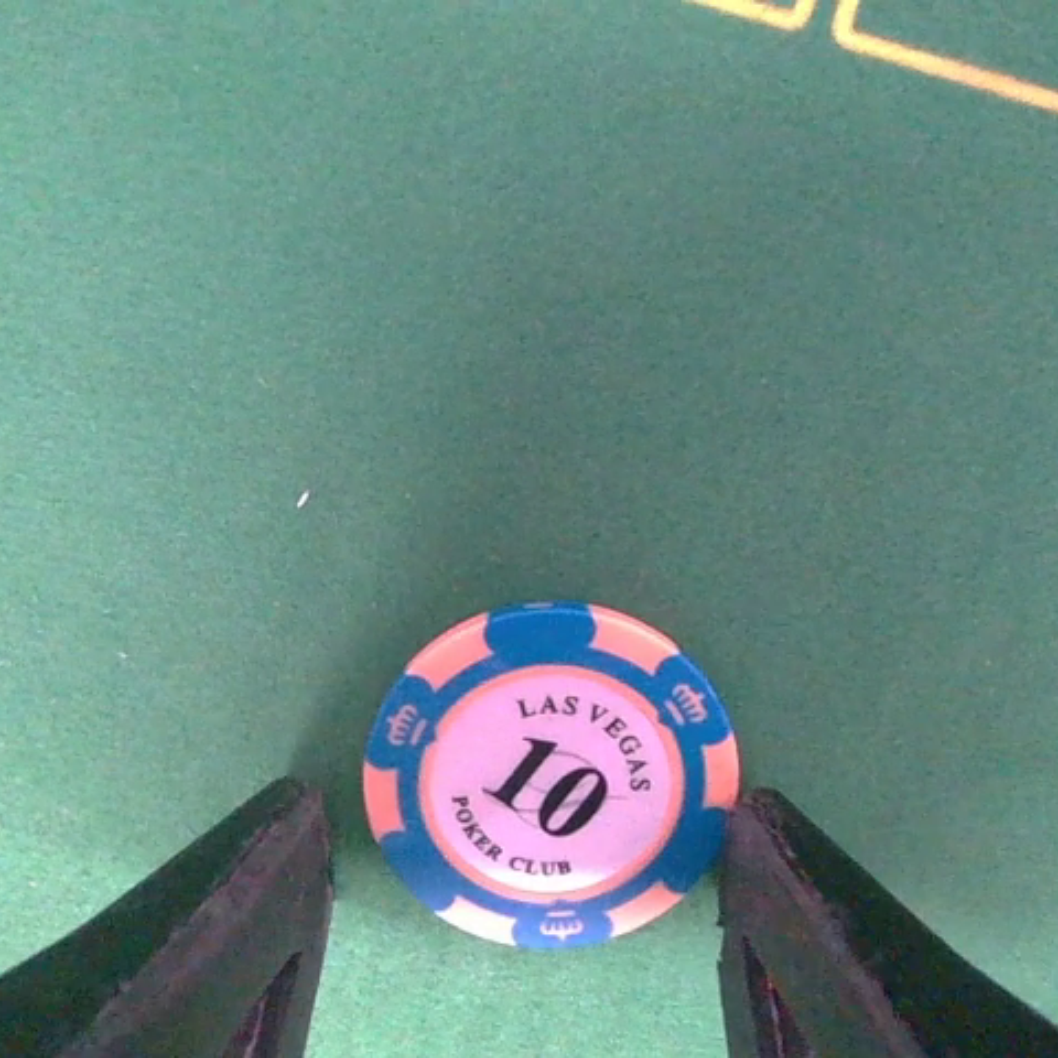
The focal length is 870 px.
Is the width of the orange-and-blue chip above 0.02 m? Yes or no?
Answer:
yes
